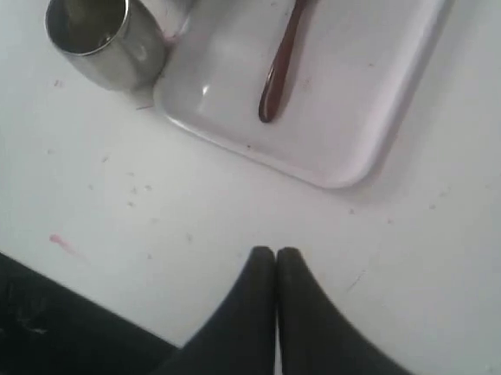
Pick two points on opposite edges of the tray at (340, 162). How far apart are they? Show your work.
Real span: about 21.1 cm
Edge pixels: (192, 12), (405, 102)
Span in pixels = sqrt((405 - 192)^2 + (102 - 12)^2) = 231 px
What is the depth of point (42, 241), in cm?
36.6
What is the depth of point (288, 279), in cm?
9.8
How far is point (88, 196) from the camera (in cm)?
37.0
